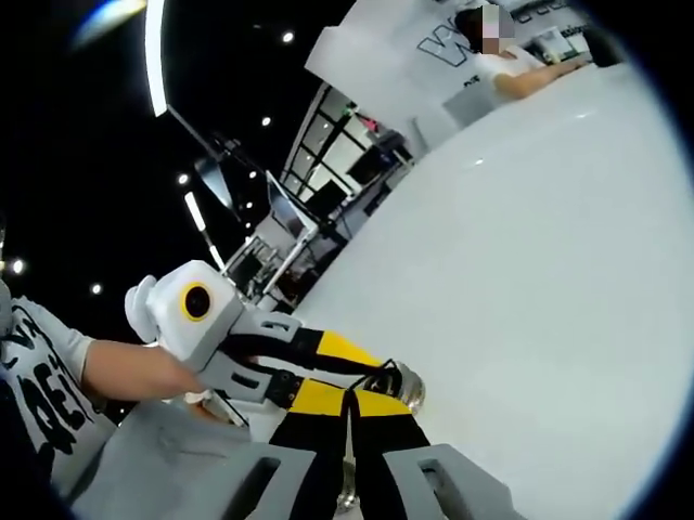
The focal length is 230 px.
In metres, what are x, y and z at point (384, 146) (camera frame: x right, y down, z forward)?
(0.340, -1.256, 1.980)

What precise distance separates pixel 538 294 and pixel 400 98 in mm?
2168

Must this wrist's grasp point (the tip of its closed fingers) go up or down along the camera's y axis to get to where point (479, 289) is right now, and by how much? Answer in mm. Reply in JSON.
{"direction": "up", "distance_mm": 51}

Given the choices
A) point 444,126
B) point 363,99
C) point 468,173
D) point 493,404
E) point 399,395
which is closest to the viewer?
point 493,404

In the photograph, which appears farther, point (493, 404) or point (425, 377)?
point (425, 377)

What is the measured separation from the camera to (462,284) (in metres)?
0.174

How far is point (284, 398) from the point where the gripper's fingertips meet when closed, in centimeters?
4.7

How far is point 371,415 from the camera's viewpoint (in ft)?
0.251

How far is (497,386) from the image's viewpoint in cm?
9.1

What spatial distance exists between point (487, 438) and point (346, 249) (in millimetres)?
602

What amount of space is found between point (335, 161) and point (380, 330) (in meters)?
3.631

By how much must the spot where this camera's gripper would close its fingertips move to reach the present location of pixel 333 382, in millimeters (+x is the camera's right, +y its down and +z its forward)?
(-20, 45, 84)

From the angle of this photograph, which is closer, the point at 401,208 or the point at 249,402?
the point at 249,402

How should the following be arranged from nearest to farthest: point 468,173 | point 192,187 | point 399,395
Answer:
point 399,395, point 468,173, point 192,187

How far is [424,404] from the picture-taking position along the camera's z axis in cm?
11.9

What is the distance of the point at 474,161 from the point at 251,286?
3379mm

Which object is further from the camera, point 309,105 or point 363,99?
point 309,105

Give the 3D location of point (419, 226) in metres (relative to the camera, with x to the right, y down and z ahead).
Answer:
(0.109, -0.076, 0.344)

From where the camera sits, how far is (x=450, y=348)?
13.8 cm

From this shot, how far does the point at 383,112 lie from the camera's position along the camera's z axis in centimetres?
179.0

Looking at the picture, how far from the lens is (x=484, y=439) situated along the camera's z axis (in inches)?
2.92

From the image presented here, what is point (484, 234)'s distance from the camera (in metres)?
0.194

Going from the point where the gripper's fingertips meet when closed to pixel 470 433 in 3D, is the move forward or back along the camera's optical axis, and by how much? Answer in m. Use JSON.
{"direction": "back", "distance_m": 0.043}

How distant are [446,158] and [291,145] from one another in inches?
134.70

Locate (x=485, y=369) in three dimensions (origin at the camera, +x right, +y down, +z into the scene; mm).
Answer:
(76, 53, 105)

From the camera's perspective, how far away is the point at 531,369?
8.1 centimetres

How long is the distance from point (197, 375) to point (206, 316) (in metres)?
0.052
